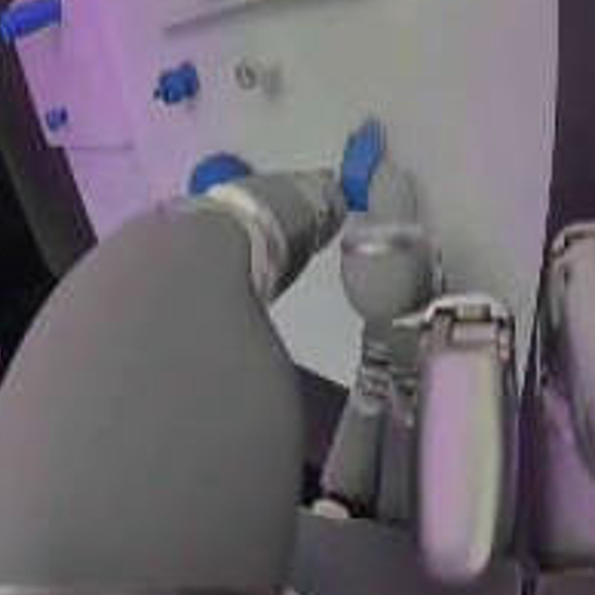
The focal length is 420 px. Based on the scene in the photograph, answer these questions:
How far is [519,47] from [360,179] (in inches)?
2.22

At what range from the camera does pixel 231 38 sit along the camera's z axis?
0.16m

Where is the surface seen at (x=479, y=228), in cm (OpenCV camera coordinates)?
(6.2, -1.9, 13.3)

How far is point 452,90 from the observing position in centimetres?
11.6

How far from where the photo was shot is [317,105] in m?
0.15

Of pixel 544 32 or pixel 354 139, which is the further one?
pixel 354 139

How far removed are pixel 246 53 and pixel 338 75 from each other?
44 mm

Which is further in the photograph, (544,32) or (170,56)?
(170,56)

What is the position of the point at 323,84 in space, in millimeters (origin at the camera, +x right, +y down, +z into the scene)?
(9, -62, 142)

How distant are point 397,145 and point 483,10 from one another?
0.157 ft

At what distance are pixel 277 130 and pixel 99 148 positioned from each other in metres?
0.19

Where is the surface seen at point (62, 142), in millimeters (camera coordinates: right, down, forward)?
(-196, -102, 302)

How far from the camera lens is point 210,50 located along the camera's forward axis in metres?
0.17

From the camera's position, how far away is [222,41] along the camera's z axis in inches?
6.34

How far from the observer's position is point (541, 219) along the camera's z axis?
11.7cm

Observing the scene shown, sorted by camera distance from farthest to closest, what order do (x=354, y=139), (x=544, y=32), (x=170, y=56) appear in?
(x=170, y=56) > (x=354, y=139) > (x=544, y=32)

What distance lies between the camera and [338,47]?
13.2 centimetres

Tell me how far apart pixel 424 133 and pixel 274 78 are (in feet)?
0.21

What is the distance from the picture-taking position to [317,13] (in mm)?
130

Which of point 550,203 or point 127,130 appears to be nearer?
point 550,203

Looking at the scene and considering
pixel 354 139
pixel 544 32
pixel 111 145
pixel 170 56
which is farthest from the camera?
pixel 111 145

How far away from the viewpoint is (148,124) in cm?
22.4
